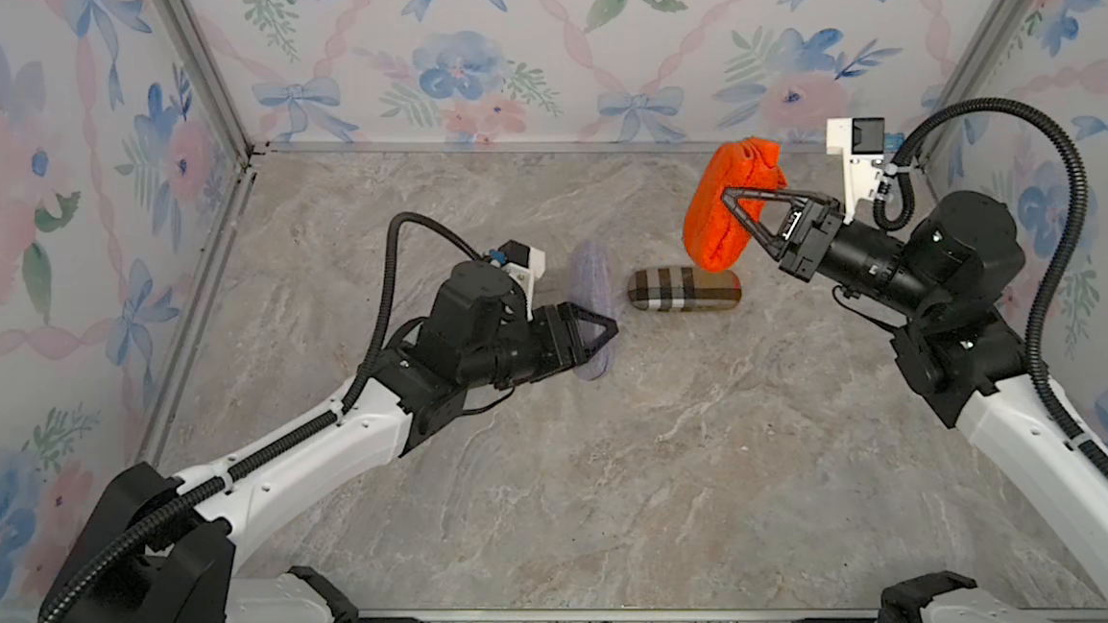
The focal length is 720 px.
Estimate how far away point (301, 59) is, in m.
1.135
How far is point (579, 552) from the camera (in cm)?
82.7
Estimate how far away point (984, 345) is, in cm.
55.7
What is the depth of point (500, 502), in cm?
86.1
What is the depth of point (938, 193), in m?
1.242
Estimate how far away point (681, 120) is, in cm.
123.7
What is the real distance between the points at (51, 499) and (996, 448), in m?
0.926
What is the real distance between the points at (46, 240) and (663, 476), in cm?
75.1
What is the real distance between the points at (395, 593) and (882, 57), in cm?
102.6
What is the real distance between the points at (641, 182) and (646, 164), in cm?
3.9
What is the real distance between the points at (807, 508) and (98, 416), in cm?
86.9
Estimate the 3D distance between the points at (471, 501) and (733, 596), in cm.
31.5
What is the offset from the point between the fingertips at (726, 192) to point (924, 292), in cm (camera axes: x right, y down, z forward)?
14.4, 8.5, -7.5
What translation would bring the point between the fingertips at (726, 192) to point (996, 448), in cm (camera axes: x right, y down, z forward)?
16.0, 19.3, -14.4
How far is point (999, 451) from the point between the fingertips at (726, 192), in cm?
29.1
